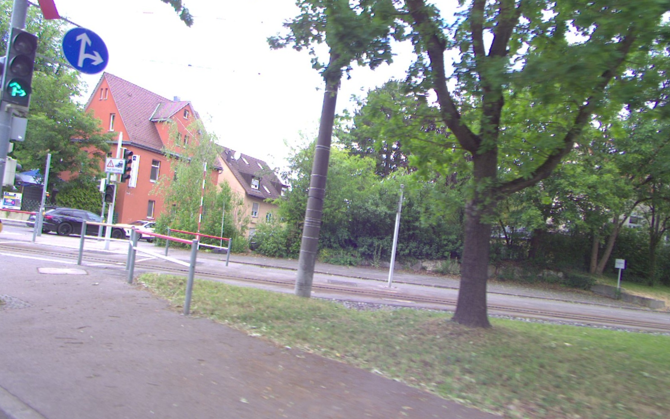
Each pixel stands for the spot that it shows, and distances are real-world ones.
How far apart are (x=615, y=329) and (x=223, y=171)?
44224 mm

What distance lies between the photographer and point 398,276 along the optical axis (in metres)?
19.2

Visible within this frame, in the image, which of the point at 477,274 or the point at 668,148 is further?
the point at 477,274

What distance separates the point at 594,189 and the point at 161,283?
18249mm

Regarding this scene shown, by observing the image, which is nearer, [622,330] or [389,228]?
[622,330]

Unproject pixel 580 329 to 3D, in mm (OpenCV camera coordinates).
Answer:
(4832, 2273, 8072)

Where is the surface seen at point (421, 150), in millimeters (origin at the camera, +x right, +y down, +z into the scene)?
(1519, -1003, 7383)

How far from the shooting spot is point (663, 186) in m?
24.4

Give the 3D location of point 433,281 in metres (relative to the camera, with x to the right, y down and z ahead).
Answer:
(4.42, 3.13, 18.64)

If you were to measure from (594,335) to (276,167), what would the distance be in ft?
60.1

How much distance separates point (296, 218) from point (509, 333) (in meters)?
16.5

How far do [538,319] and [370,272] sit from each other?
10.4 meters

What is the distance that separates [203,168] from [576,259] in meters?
21.6

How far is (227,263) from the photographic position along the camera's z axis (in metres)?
16.1

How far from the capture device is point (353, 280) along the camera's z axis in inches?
618

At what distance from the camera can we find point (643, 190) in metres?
21.7

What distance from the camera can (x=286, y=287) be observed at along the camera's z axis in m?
10.9

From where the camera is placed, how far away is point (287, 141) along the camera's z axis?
70.0ft

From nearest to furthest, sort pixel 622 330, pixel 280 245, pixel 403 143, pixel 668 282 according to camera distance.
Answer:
pixel 403 143
pixel 622 330
pixel 280 245
pixel 668 282

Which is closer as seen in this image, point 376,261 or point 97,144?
point 376,261

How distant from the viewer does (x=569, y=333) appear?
7805 mm

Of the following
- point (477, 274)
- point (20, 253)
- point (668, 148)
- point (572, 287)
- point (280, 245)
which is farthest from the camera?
point (572, 287)

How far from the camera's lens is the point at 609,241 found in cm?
2346
